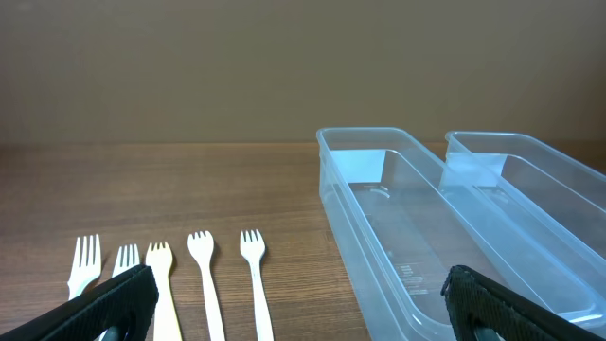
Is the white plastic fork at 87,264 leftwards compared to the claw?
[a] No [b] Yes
[b]
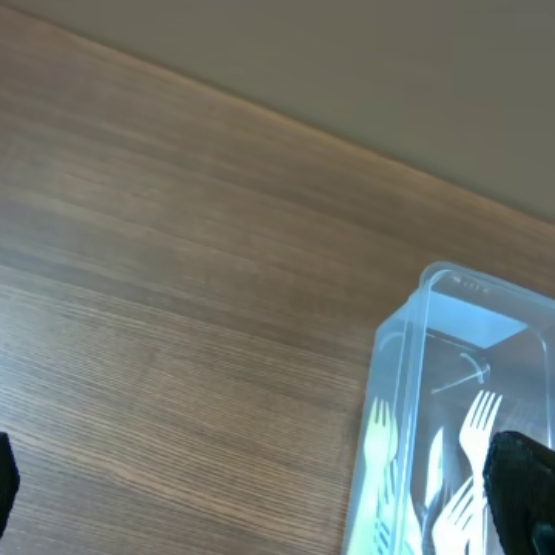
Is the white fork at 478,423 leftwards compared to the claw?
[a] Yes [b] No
[b]
